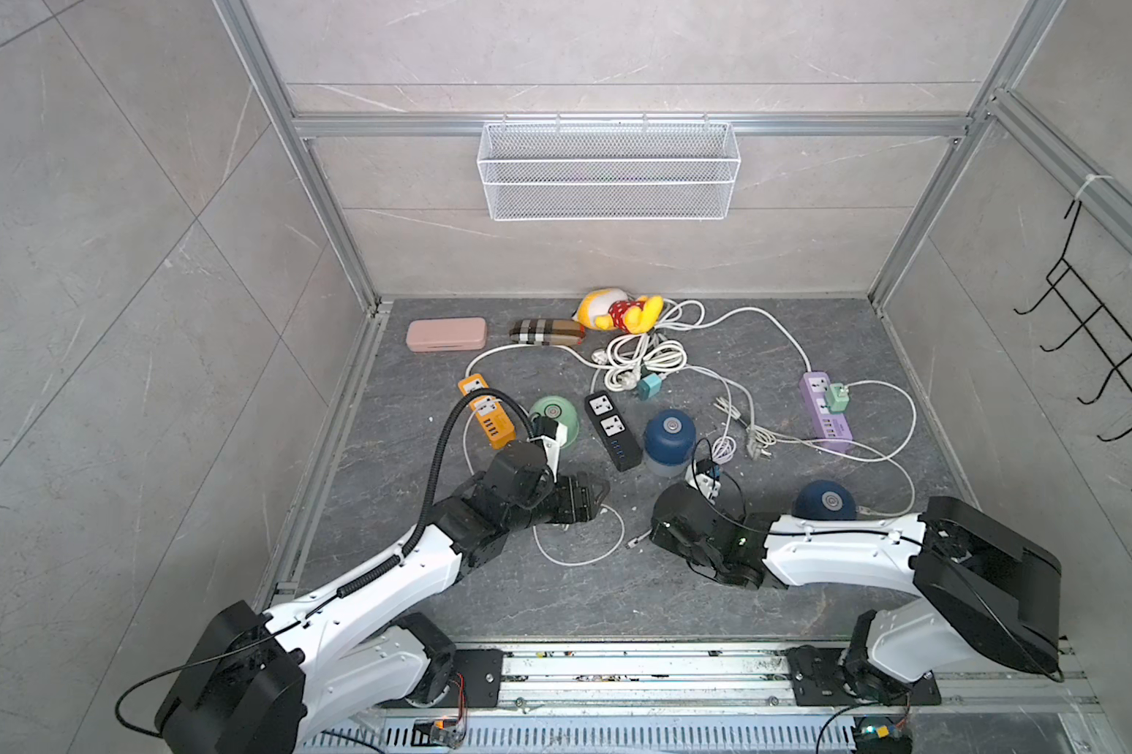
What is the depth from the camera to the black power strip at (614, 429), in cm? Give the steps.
True span ≈ 16.8 cm
Opposite edges: (592, 390), (637, 468)
Span in pixels = √((637 − 592)² + (468 − 390)²) = 90 px
Focal length ≈ 530 px
Distance from the camera = focal length × true span / span in pixels = 530 × 16.8 / 90 = 98.9 cm
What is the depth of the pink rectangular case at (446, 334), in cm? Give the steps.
True span ≈ 17.2 cm
Opposite edges: (405, 335), (486, 332)
Span in pixels = √((486 − 405)² + (335 − 332)²) = 81 px
Distance from the camera = focal length × true span / span in pixels = 530 × 17.2 / 81 = 112.5 cm
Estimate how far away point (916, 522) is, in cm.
49.3
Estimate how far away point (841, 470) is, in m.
0.964
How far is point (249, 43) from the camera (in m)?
0.819
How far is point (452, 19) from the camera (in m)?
0.811
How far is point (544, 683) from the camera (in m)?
0.763
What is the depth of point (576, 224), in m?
1.120
